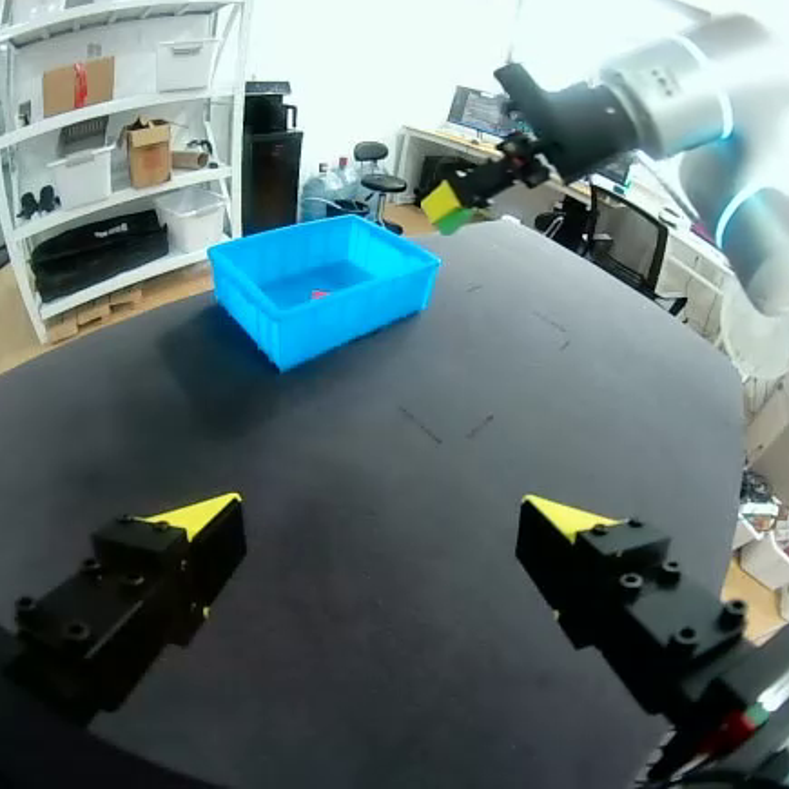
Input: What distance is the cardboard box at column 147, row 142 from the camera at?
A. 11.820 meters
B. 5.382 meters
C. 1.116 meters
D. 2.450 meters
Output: C. 1.116 meters
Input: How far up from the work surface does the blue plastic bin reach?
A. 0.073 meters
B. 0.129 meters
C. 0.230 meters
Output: A. 0.073 meters
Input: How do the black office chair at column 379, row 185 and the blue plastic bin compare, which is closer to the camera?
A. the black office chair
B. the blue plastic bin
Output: B. the blue plastic bin
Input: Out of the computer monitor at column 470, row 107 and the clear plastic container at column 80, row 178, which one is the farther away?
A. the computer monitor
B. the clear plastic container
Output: A. the computer monitor
